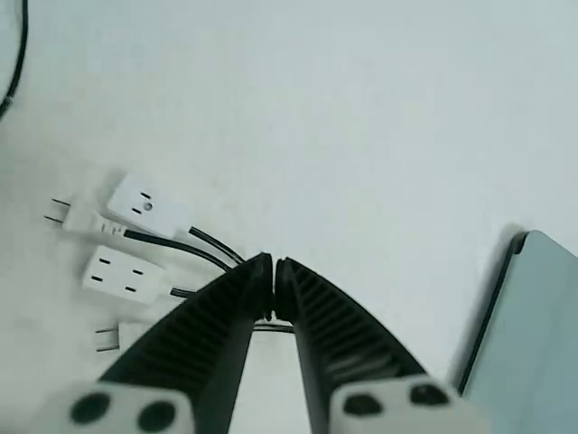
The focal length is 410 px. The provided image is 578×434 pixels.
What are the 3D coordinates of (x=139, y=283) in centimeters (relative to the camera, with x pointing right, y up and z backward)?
(-10.7, -4.5, -27.8)

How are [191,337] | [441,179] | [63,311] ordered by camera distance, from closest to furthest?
[191,337] < [63,311] < [441,179]

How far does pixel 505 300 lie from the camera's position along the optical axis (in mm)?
363

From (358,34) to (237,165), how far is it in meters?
0.16

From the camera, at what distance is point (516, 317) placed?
0.36 meters

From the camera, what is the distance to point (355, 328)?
0.10 m

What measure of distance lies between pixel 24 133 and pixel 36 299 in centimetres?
11.5

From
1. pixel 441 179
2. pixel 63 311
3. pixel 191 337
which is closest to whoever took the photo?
pixel 191 337

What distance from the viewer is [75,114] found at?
11.55 inches

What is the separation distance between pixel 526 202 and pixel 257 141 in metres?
0.26

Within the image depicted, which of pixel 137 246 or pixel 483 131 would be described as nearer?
pixel 137 246

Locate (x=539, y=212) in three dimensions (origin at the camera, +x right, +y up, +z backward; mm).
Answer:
(231, 4, -390)

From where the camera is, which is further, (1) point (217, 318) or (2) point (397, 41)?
(2) point (397, 41)

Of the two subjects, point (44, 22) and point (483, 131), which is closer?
point (44, 22)

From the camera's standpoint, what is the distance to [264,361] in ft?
1.01

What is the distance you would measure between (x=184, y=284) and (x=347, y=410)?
0.24 meters

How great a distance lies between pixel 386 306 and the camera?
339 millimetres

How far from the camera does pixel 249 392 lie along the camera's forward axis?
0.989 feet

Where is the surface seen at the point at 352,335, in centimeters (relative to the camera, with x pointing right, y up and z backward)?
(1.3, -2.8, -9.8)

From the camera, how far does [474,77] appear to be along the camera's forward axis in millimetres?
384

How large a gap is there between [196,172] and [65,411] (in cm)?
25.0

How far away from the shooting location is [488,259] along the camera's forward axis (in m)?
0.37

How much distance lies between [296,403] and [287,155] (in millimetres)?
192
